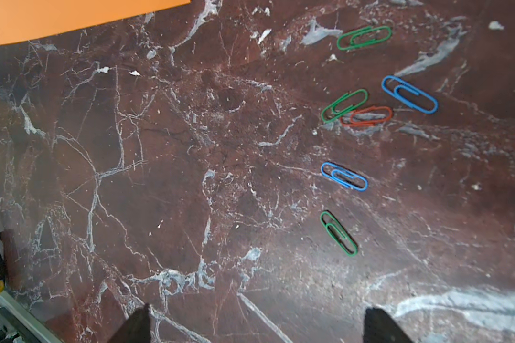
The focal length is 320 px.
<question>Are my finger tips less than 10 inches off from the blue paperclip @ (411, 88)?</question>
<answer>yes</answer>
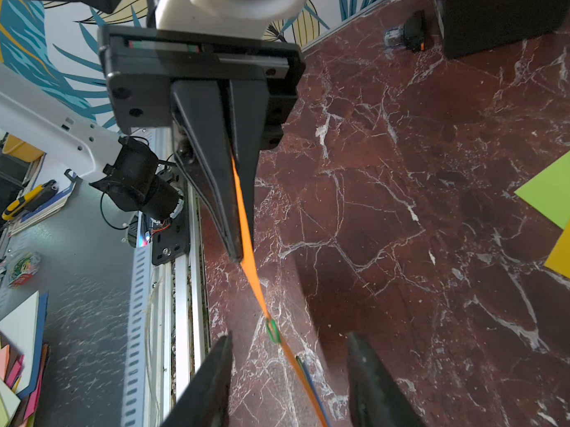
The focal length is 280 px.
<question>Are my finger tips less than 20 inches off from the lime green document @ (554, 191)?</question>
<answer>yes</answer>
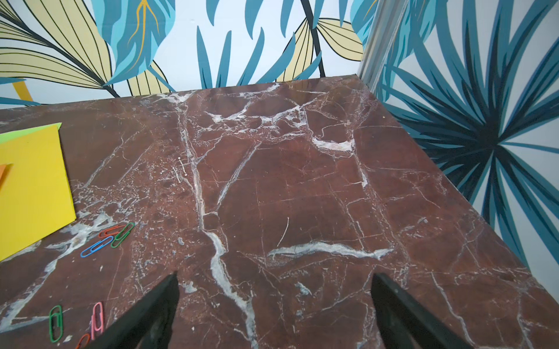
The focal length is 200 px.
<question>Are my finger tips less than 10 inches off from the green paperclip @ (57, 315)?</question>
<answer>yes</answer>
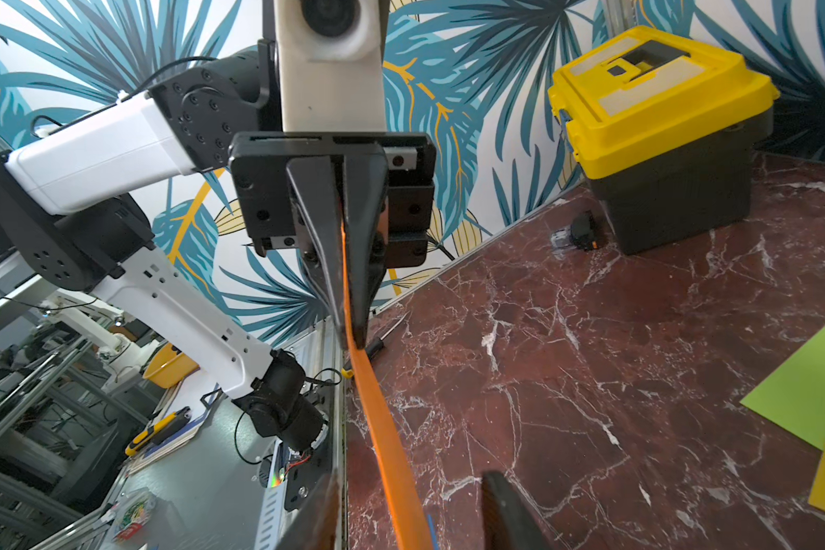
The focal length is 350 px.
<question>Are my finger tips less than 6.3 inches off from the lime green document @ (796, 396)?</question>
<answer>no</answer>
